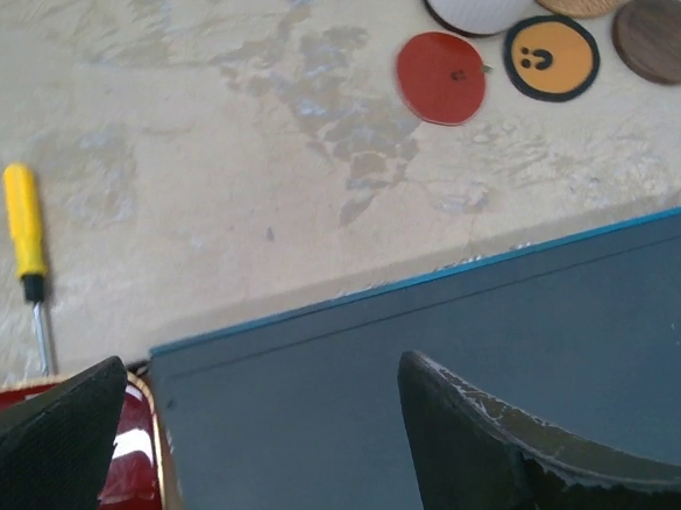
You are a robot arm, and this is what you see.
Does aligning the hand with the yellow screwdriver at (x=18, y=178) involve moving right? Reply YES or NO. NO.
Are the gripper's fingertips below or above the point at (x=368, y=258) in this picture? Below.
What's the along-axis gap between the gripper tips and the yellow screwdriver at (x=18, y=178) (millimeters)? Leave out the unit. 197
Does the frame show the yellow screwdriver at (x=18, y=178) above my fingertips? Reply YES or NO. YES.
